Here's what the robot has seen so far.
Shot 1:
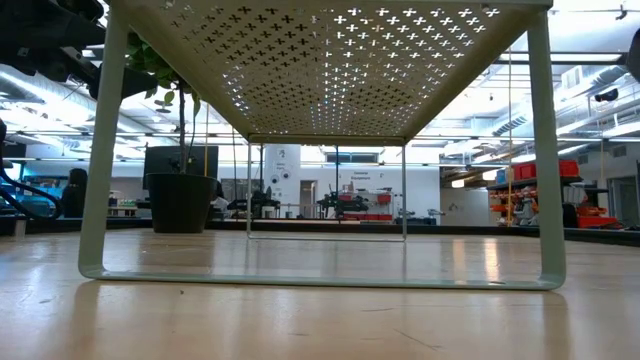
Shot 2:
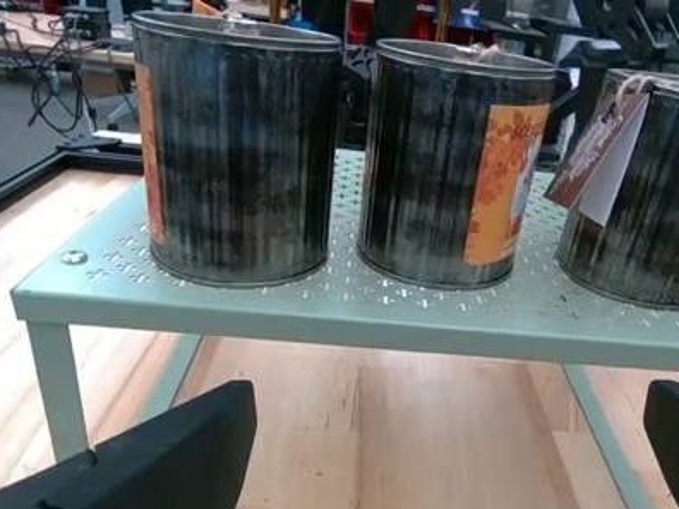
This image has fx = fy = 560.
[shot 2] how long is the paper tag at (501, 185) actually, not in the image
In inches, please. That's around 2.6 inches.
